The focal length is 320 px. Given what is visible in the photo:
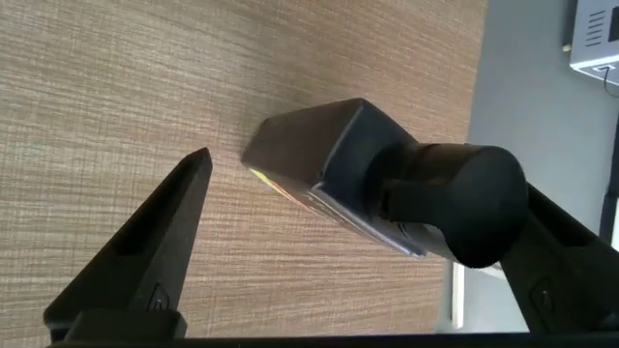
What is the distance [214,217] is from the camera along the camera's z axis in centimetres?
18.2

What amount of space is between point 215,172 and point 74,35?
0.09 meters

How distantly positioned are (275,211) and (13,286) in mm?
132

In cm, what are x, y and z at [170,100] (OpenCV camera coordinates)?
(-7.4, -3.8, 16.7)

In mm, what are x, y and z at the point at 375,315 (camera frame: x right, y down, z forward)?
(51, 111, 239)

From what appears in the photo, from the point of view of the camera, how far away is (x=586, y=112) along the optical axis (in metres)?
1.76

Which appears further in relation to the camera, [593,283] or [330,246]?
[330,246]

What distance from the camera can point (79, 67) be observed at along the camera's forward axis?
5.86 inches

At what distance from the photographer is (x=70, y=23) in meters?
0.15

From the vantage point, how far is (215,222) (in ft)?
0.60

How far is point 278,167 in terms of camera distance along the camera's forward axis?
12.8cm

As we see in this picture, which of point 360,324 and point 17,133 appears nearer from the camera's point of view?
point 17,133

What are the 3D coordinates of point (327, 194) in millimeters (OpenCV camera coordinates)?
(6, 8, 100)

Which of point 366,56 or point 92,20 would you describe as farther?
point 366,56

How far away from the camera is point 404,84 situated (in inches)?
9.11

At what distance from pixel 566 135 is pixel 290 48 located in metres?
2.07

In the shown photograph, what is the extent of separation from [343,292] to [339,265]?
0.83 inches

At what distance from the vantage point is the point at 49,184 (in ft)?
0.49

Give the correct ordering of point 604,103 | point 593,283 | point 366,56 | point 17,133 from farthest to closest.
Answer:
point 604,103 > point 366,56 > point 17,133 > point 593,283

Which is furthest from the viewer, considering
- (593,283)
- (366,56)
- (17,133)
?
(366,56)

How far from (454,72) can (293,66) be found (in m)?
0.14

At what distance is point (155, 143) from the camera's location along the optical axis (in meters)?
0.17

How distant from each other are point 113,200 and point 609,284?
0.19 meters
